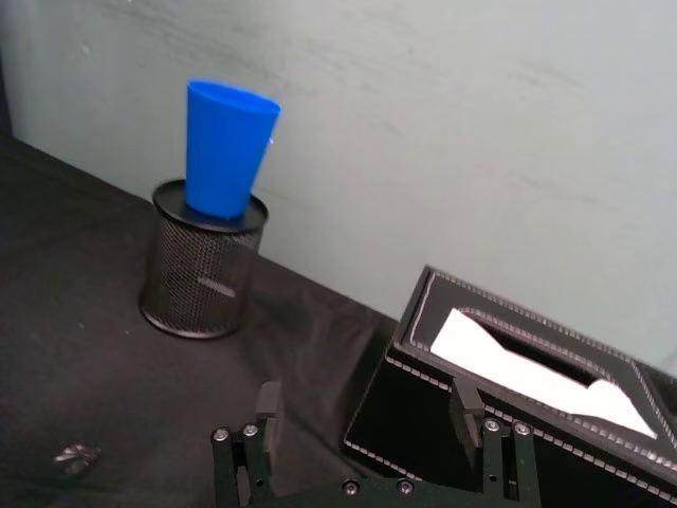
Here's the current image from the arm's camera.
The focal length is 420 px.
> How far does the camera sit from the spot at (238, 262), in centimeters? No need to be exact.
roughly 30 centimeters
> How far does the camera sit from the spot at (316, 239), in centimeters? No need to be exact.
roughly 77 centimeters
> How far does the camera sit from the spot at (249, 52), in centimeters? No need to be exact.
roughly 68 centimeters
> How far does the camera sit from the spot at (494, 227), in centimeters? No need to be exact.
roughly 66 centimeters
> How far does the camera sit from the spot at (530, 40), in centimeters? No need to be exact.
roughly 56 centimeters
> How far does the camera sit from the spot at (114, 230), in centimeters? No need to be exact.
roughly 41 centimeters
